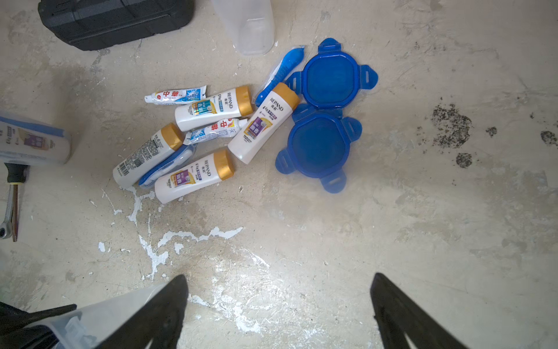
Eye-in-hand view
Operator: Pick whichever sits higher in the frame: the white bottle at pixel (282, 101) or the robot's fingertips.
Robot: the white bottle at pixel (282, 101)
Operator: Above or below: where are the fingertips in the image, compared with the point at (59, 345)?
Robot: above
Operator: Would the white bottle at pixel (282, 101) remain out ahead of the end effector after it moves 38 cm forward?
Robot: no
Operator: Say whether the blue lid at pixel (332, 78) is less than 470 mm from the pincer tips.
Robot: yes
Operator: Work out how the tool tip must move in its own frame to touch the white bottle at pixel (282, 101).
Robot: 0.4 cm to the right, 5.0 cm up, 22.8 cm forward
